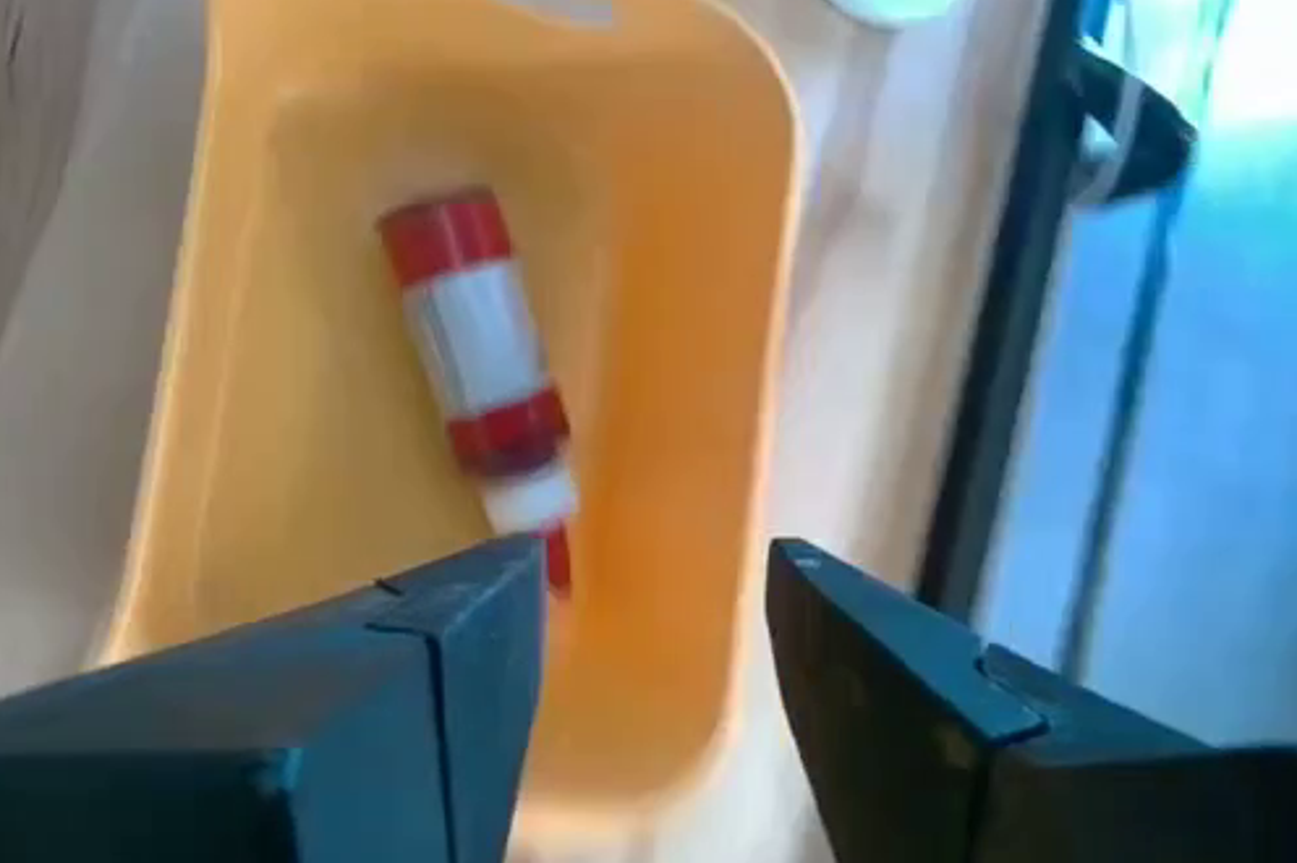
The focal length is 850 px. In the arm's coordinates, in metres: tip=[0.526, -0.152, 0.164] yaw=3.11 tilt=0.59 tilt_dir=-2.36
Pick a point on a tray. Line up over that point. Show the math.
Tray: pixel (715, 268)
Spot straight below the gripper: (399, 512)
Gap right in the image ≈ 0.076 m
Gap up in the image ≈ 0.070 m
Image right, in the arm's axes = (cos(yaw), sin(yaw)) = (cos(3.11), sin(3.11)) = (-1.000, 0.032)
Image up, in the arm's axes = (-sin(yaw), cos(yaw)) = (-0.032, -1.000)
Move = gap right * image right + gap up * image up = 0.076 * (-1.000, 0.032) + 0.070 * (-0.032, -1.000) = (-0.078, -0.068) m
Goal = tip + move = (0.526, -0.152) + (-0.078, -0.068) = (0.448, -0.220) m
Length of the move = sqrt((-0.078)^2 + (-0.068)^2) = 0.103 m
Lined up to begin with (within 0.02 m)? 0.103 >= 0.02, so no
